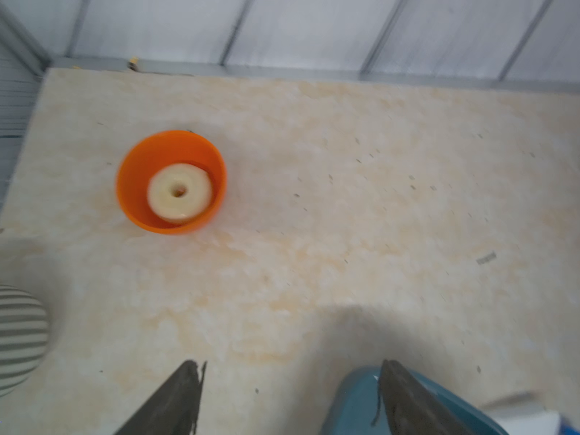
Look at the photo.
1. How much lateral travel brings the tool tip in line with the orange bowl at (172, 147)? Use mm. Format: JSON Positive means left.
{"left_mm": 122}
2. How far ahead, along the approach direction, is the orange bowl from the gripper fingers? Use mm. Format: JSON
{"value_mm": 215}
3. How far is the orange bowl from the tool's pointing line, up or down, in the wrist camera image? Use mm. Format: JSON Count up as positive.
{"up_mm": 44}
